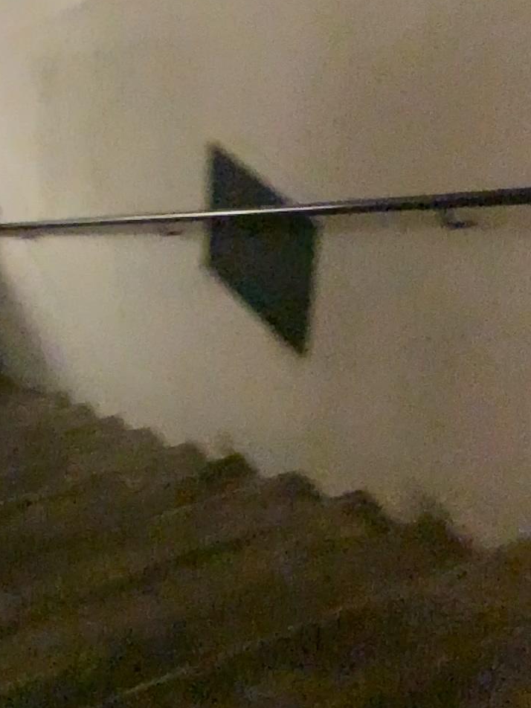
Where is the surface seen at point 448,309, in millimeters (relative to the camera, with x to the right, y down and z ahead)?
(419, -103, 2757)

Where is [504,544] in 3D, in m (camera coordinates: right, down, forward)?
(0.55, 0.43, 2.82)

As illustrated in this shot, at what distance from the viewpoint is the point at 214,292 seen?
3703 millimetres

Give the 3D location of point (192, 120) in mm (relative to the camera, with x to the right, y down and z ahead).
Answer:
(-219, -697, 3486)

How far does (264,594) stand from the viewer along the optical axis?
9.47 feet

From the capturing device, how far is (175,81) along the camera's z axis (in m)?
3.49

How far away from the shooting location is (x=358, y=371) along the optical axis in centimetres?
313

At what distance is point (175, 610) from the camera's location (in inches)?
113

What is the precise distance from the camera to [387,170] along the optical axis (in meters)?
2.79

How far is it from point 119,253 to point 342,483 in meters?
1.33

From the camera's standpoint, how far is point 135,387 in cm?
434

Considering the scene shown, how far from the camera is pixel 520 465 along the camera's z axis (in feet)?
8.84

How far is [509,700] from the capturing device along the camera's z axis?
2218mm
